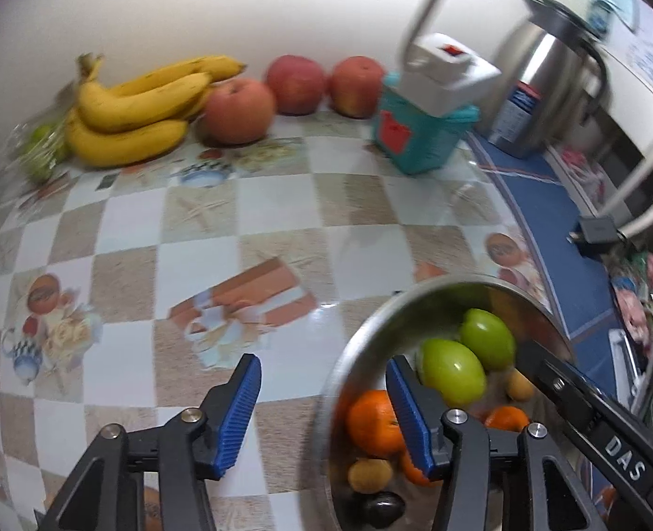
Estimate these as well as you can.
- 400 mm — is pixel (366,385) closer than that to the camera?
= yep
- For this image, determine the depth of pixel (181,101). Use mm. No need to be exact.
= 220
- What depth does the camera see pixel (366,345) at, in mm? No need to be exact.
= 154
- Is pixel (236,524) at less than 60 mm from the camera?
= nope
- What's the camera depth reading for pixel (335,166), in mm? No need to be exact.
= 262
